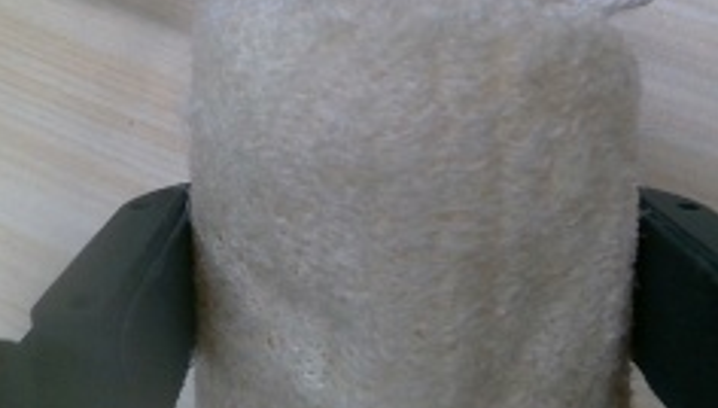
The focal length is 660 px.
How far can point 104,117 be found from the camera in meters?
0.173

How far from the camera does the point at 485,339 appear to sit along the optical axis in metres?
0.077

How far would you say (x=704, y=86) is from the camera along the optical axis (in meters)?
0.146

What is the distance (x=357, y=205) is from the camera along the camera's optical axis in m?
0.074

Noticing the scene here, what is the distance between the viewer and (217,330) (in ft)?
0.282

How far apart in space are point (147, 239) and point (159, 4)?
0.100m

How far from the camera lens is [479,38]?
71 mm

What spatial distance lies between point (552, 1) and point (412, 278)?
3.83 inches

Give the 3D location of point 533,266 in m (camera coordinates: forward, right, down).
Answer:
(0.077, 0.020, 0.007)

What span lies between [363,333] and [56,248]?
0.449 feet

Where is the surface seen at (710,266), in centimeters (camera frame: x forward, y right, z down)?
(7.6, 4.0, 0.7)

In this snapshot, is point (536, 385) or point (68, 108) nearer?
point (536, 385)

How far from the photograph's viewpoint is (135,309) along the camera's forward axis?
0.237ft

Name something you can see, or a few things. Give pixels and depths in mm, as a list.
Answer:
- pale beige loofah sponge (409, 98): 72 mm

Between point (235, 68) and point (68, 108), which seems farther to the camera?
point (68, 108)

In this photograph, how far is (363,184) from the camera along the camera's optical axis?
7.4cm
